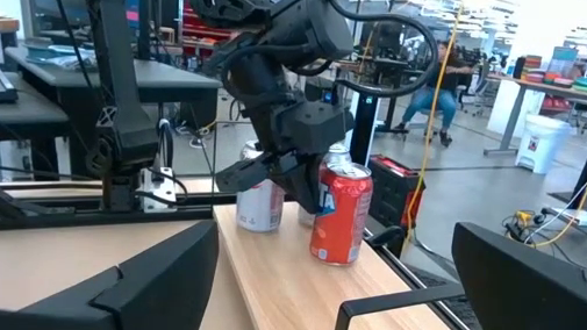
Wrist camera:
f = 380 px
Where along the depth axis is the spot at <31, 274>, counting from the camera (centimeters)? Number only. 46.2
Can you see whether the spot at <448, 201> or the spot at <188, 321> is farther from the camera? spot at <448, 201>
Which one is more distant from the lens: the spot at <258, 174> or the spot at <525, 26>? spot at <525, 26>
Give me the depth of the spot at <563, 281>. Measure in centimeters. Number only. 6.8
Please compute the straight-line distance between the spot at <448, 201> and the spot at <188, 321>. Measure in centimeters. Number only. 338.7
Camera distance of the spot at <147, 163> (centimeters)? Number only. 61.0
